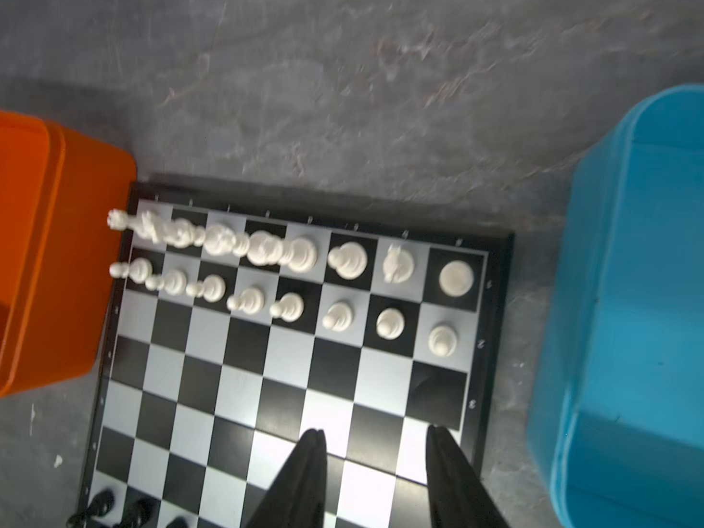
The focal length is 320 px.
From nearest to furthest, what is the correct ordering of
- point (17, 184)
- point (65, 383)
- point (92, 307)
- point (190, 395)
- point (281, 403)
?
point (281, 403)
point (190, 395)
point (92, 307)
point (65, 383)
point (17, 184)

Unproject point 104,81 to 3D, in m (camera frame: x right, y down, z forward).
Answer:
(-0.215, -0.150, 0.295)

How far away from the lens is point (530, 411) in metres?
0.18

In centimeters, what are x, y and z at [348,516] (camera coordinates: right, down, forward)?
(-0.1, 14.0, 19.6)

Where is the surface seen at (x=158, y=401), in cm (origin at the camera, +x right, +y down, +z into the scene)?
(-13.6, 9.1, 24.2)

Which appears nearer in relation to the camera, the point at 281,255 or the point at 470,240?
the point at 470,240

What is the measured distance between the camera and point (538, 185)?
0.606 feet

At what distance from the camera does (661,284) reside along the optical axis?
0.16m

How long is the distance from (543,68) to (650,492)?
22.7 centimetres

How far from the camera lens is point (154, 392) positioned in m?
0.24

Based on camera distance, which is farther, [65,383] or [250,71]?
[65,383]

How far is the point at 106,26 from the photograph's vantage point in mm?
298

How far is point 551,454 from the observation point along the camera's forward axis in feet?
0.45

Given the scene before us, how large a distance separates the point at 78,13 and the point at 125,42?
2.63 inches

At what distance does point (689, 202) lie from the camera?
159mm

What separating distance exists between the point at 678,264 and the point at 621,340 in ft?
0.15

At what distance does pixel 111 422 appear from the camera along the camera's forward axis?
254mm

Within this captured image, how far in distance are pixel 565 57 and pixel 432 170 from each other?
98 millimetres

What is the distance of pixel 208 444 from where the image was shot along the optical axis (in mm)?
227

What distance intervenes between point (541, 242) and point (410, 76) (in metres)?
0.13

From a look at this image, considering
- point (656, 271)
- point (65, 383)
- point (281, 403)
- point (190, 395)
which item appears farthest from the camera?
point (65, 383)

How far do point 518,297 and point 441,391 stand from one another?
69 millimetres
